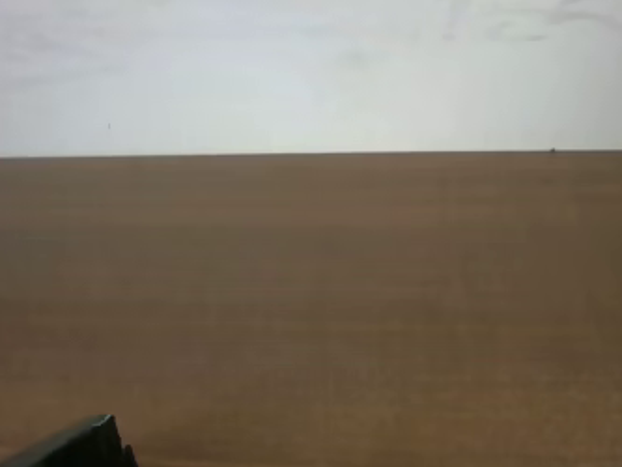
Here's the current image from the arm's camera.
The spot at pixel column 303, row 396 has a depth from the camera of 0.342m.
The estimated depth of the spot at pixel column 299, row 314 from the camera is 0.407m.
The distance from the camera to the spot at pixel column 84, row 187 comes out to 0.624m.
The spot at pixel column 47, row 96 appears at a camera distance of 0.664m.
